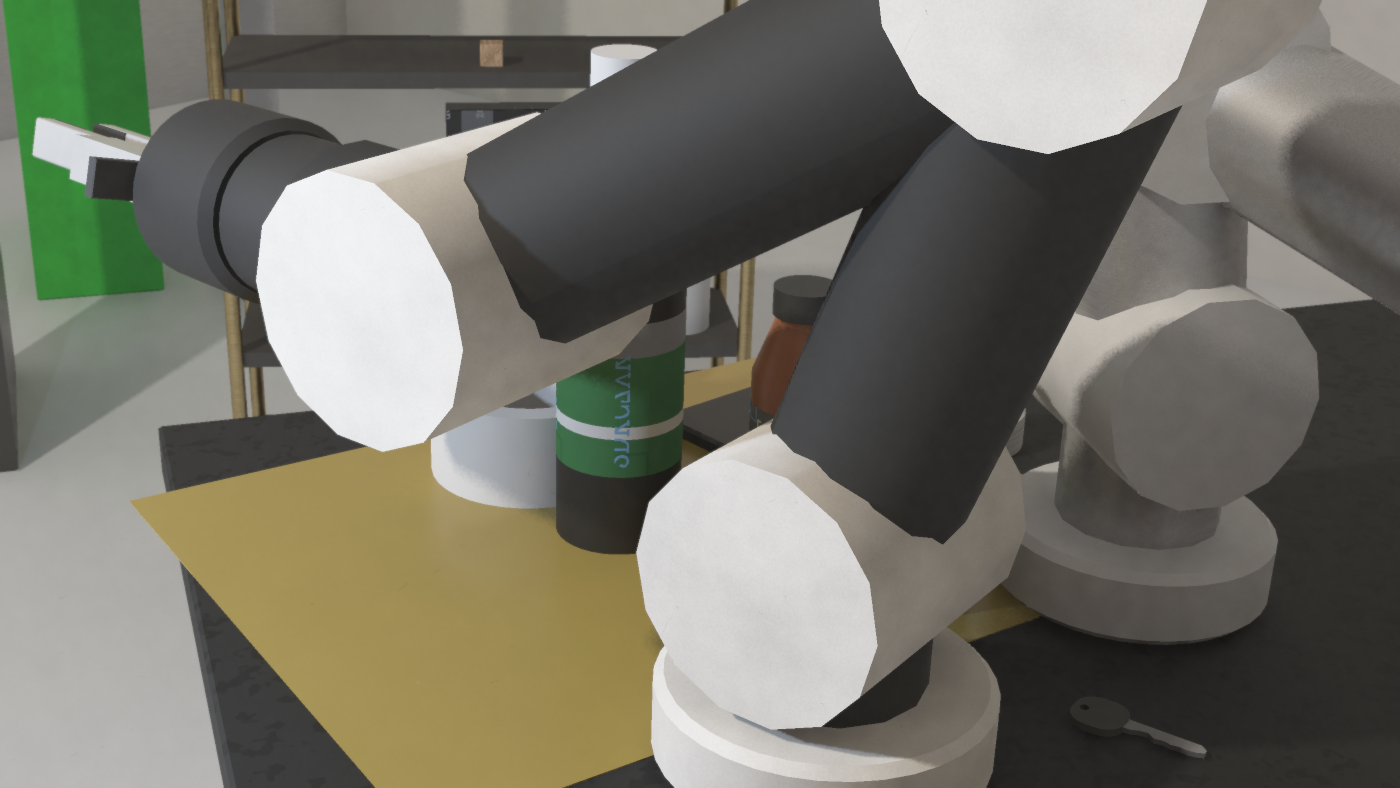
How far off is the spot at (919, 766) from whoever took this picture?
Roughly 642 mm

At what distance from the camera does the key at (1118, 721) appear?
Roughly 728 mm

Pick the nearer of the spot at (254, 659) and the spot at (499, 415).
The spot at (254, 659)

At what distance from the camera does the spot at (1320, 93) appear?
Roughly 687 mm

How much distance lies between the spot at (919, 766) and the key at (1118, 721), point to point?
Roughly 124 mm

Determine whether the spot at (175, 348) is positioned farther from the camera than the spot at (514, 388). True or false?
True

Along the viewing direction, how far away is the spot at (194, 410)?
Roughly 2696 mm

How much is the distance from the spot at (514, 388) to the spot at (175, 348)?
Roughly 2402 mm

